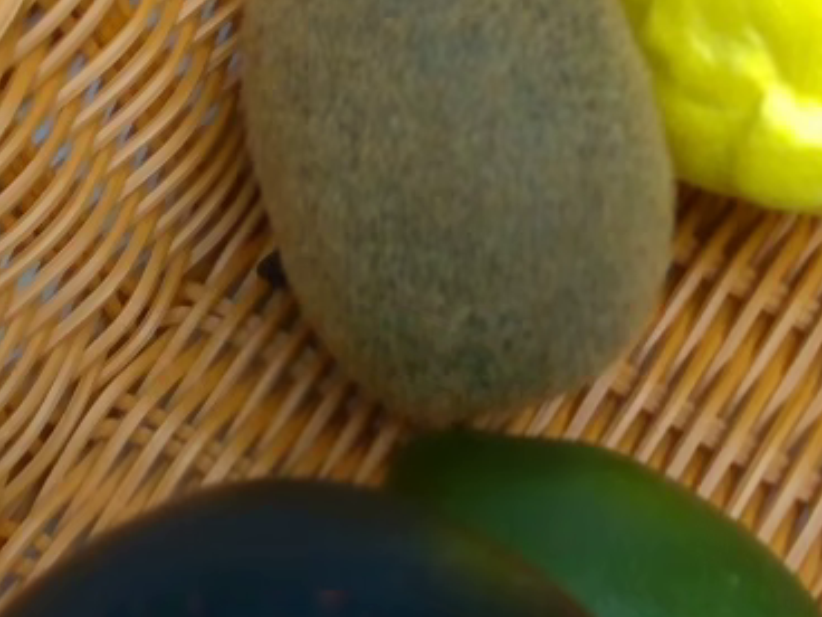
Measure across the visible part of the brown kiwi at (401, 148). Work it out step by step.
Physical span ≈ 5.2 cm
Opposite edges: (262, 190), (649, 76)
Span in pixels = √((649 - 262)² + (190 - 76)²) = 403 px
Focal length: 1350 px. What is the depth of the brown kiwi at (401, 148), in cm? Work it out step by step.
Depth = focal length × physical span / span in pixels = 1350 × 5.2 / 403 = 17.4 cm
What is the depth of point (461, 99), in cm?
16.6
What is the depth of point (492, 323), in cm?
16.9
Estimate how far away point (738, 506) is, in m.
0.205
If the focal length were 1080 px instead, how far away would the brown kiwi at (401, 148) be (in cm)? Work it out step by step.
Depth = focal length × physical span / span in pixels = 1080 × 5.2 / 403 = 13.9 cm
